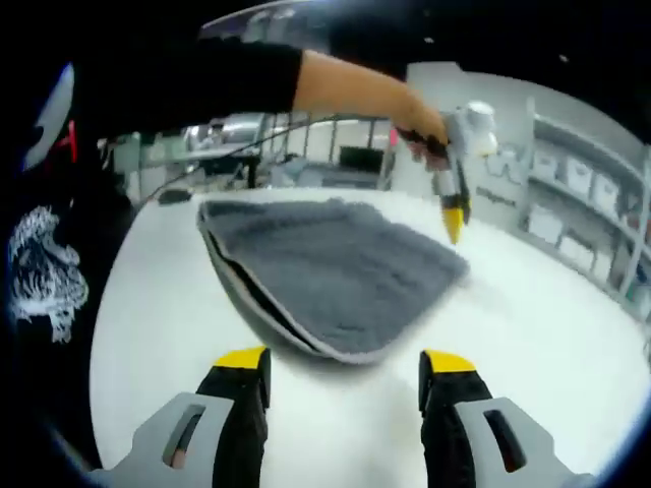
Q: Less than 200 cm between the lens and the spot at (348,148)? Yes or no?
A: no
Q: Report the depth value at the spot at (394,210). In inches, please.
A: Close to 24.8 in.
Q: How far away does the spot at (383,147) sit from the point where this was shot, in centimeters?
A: Looks like 341.0 cm.
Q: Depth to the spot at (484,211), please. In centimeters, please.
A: I'd say 213.2 cm.
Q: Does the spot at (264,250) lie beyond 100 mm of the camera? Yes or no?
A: yes
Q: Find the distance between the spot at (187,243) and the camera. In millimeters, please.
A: Around 238 mm.
